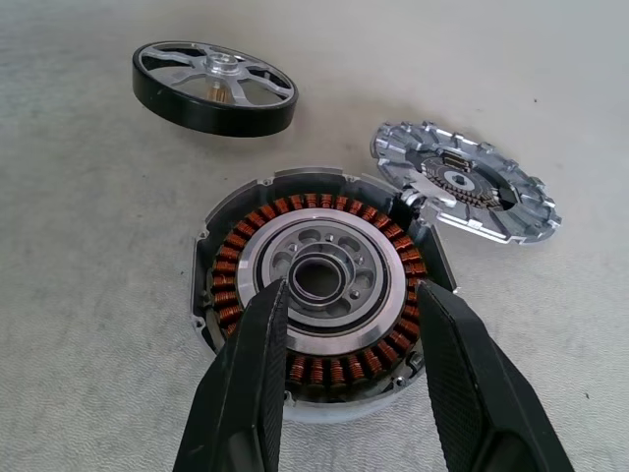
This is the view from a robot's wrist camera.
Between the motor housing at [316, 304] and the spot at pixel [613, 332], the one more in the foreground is the motor housing at [316, 304].
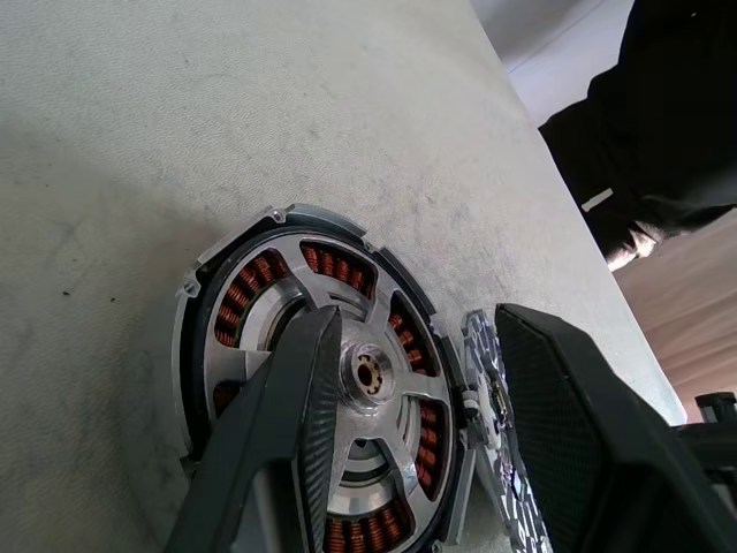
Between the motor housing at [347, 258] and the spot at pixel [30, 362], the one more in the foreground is the spot at pixel [30, 362].
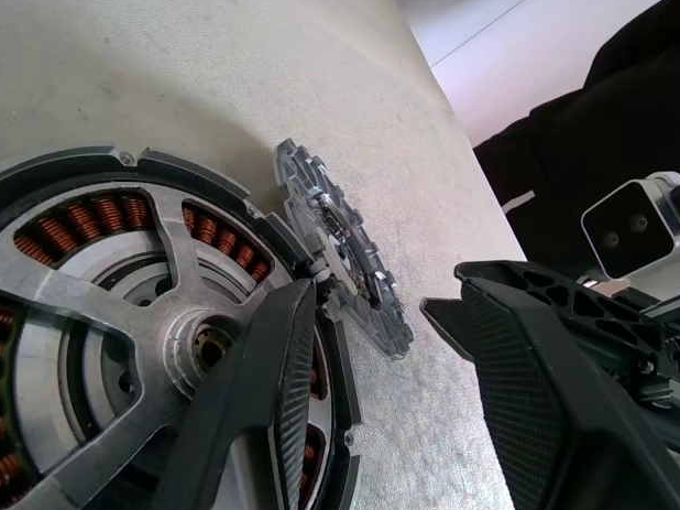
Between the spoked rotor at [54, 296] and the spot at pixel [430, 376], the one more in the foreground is the spoked rotor at [54, 296].
